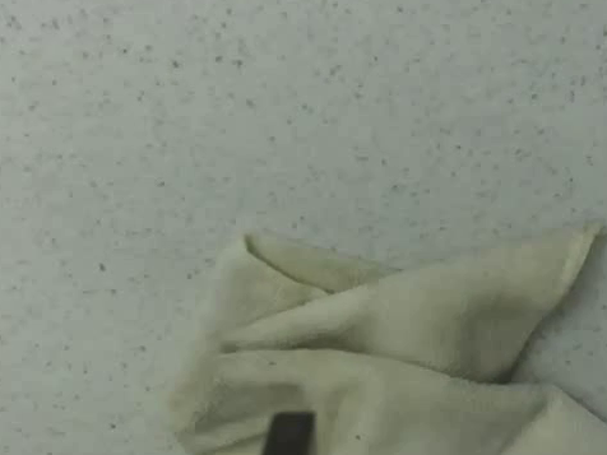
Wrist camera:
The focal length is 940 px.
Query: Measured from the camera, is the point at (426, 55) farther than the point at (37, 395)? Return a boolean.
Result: False
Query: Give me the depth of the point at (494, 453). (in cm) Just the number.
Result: 33.7
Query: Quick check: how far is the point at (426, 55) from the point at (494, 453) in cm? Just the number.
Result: 14.5
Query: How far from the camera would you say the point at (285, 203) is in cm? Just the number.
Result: 33.9
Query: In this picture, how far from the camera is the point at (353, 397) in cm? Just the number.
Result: 32.0
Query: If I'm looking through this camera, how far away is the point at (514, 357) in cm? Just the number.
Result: 33.6
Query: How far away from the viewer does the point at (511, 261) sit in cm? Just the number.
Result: 31.8
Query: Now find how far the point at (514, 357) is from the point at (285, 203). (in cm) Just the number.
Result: 10.1
